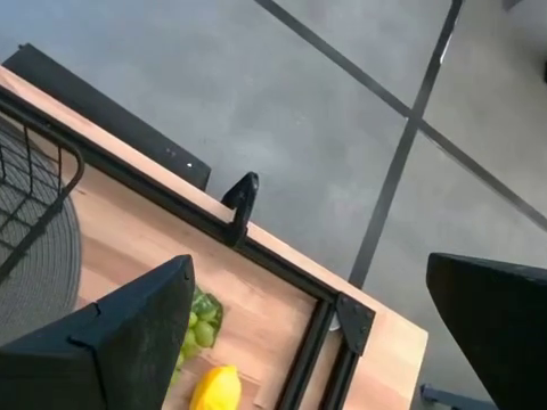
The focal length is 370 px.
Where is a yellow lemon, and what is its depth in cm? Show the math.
Pixel: (217, 394)
Edges: (195, 387), (241, 387)
Size in the image = 241 - 195 = 46 px
True size: about 4.7 cm
Depth = focal length * true size / size in the image = 370 * 4.7 / 46 = 37.8 cm
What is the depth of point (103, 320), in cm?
6.6
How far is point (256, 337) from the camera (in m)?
0.441
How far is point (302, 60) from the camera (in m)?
1.739
